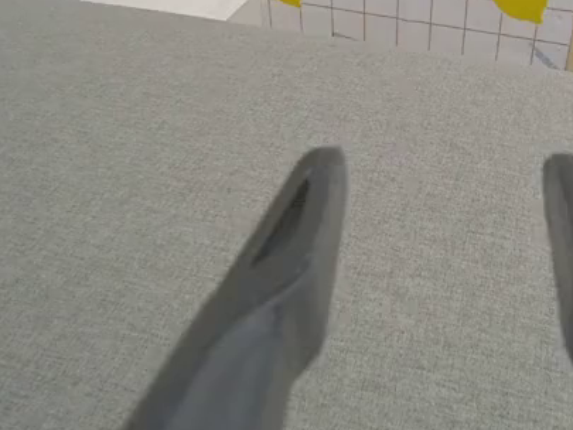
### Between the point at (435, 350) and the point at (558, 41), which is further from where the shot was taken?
point at (558, 41)

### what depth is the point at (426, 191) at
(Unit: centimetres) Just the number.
30.9

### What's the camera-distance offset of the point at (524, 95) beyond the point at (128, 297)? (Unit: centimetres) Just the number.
8.5

